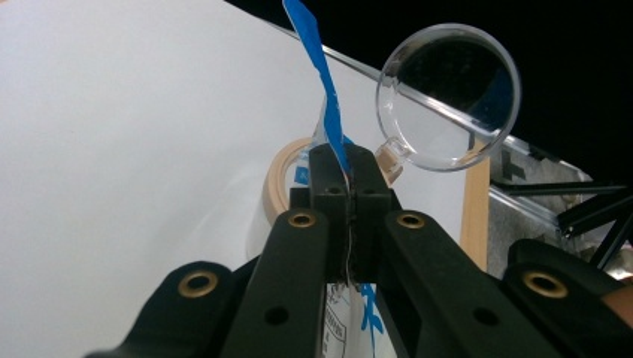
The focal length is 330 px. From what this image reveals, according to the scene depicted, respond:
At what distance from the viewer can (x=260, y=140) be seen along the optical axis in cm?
31.4

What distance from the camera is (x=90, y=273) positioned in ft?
0.689

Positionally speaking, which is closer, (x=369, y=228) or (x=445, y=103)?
(x=369, y=228)

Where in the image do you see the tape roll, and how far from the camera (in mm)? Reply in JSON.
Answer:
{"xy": [279, 185], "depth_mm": 180}

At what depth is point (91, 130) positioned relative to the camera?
0.266 metres

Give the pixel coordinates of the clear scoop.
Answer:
(450, 97)

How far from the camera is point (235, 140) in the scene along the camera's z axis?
0.305 metres

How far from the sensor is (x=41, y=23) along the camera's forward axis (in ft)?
1.017

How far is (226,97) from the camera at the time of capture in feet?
1.090

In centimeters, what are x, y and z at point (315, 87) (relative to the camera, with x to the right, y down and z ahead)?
(-0.1, -10.9, 38.5)

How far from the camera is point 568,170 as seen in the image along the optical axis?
1.461 meters

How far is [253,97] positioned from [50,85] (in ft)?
0.576

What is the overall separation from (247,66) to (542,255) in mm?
425

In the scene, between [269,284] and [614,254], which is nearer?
[269,284]

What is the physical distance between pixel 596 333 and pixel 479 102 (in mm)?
148

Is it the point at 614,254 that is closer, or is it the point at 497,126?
the point at 497,126

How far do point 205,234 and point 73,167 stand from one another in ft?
0.368

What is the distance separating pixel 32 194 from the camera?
0.225 m

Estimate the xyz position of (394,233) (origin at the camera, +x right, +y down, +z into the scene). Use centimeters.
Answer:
(1.8, 1.2, 7.4)
